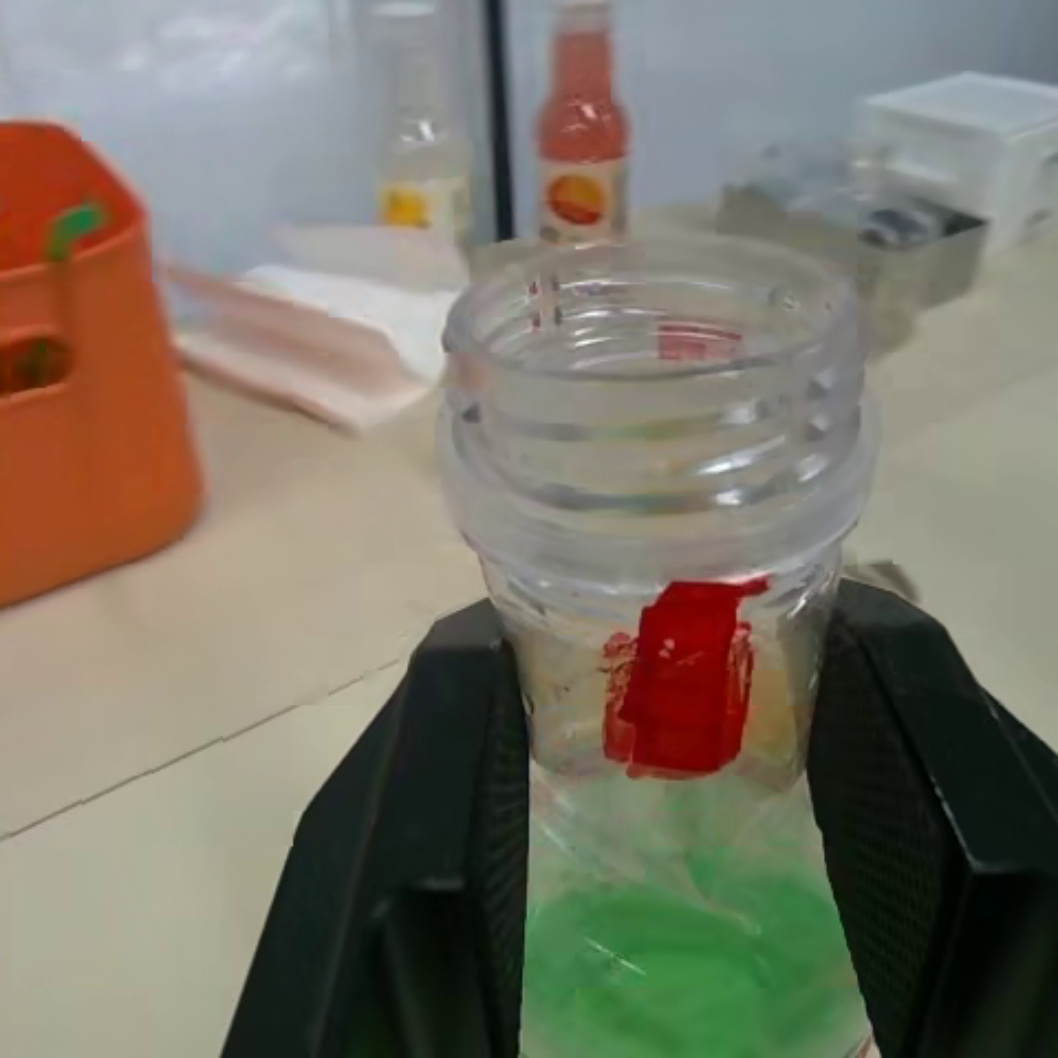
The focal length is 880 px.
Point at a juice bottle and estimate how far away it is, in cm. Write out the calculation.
Pixel: (583, 133)
Opposite edges: (541, 121), (627, 121)
Apparent span = 627 - 541 = 86 px
Physical span ≈ 5.4 cm
Depth = focal length × physical span / apparent span = 880 × 5.4 / 86 = 55.3 cm
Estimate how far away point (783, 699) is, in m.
0.080
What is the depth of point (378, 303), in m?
0.540
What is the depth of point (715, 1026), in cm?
9.5
